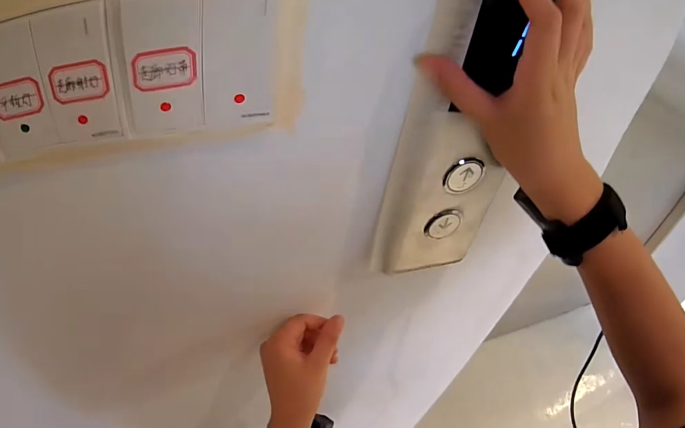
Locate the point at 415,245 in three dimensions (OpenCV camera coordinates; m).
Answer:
(0.063, 0.028, 0.363)

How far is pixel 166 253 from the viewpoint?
0.312 m

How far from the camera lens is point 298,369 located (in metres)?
0.366

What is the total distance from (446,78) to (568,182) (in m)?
0.096

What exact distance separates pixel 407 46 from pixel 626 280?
8.04 inches

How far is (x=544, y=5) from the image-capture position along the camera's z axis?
6.99 inches

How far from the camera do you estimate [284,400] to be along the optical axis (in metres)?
0.360

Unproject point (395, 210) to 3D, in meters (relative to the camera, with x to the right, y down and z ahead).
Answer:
(0.041, -0.002, 0.326)

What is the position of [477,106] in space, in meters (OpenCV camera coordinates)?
(0.077, -0.063, 0.230)

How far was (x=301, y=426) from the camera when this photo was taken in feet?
1.167

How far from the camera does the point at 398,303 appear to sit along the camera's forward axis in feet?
1.507

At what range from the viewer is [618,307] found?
23.6cm

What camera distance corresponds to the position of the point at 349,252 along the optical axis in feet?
1.183

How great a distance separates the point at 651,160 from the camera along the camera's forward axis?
4.078ft

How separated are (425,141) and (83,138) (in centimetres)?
21.5
